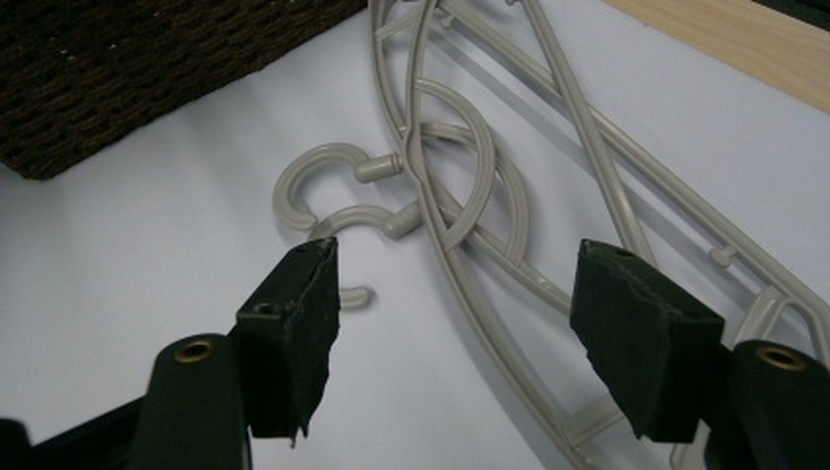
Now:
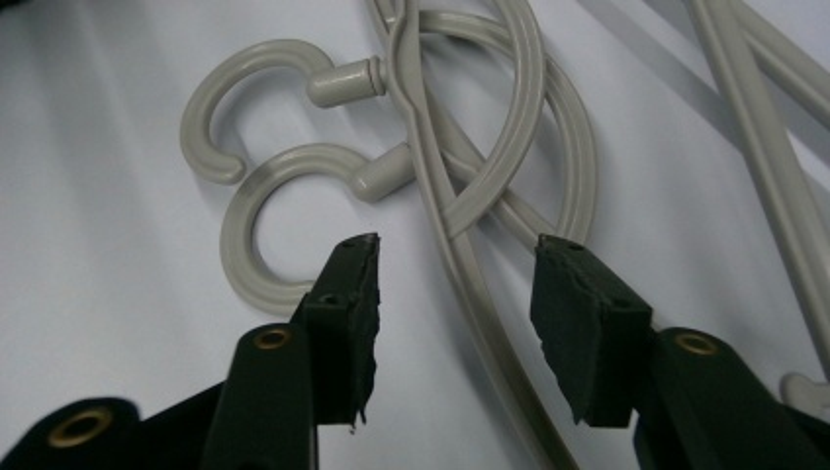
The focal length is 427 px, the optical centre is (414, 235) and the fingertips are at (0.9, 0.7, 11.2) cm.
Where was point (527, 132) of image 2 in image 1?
[487, 188]
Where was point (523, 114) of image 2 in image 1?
[484, 178]
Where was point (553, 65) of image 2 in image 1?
[499, 151]
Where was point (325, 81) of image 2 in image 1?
[365, 167]
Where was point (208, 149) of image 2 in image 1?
[291, 209]
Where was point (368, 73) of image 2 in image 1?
[392, 162]
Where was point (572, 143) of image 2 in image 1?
[513, 195]
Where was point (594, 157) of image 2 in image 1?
[526, 201]
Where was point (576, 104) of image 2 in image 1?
[513, 171]
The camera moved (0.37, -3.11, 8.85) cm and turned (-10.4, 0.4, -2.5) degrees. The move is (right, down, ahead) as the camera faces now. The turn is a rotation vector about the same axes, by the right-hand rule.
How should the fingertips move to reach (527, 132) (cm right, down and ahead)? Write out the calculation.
Match in image 1: (487, 188)
Lens distortion: small
With the camera's turn undone = (487, 188) rotated by (10.4, -0.4, 2.5) degrees = (490, 111)
Shift in x = 490 - 527 = -37 px
Pixels from centre = 490 - 414 = 76 px
Depth = (focal length × move right - pixels from centre × move ahead) / shift = (427 × 0.37 - 76 × 8.85) / (-37) = (157.99 - 672.6) / (-37) = -514.61 / (-37) = 13.9 cm
Right of the camera = (x - centre x) × depth / focal length = (527 - 414) × 13.9 / 427 = 3.7 cm
Down from the camera = (y - centre y) × depth / focal length = (132 - 235) × 13.9 / 427 = -3.4 cm
Offset = (right, down, depth) - fingertips = (3.7, -3.4, 13.9) - (0.9, 0.7, 11.2) = (2.8, -4.1, 2.7) cm
Would closing now pinch that exact spot? no
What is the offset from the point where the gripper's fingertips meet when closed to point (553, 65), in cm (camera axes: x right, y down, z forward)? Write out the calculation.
Match in image 1: (499, 151)
Lens distortion: small
With the camera's turn undone = (499, 151) rotated by (10.4, -0.4, 2.5) degrees = (506, 71)
Shift in x = 506 - 553 = -47 px
Pixels from centre = 506 - 414 = 92 px
Depth = (focal length × move right - pixels from centre × move ahead) / shift = (427 × 0.37 - 92 × 8.85) / (-47) = (157.99 - 814.2) / (-47) = -656.21 / (-47) = 14.0 cm
Right of the camera = (x - centre x) × depth / focal length = (553 - 414) × 14.0 / 427 = 4.6 cm
Down from the camera = (y - centre y) × depth / focal length = (65 - 235) × 14.0 / 427 = -5.6 cm
Offset = (right, down, depth) - fingertips = (4.6, -5.6, 14.0) - (0.9, 0.7, 11.2) = (3.7, -6.3, 2.8) cm
Would closing now pinch that exact spot? no
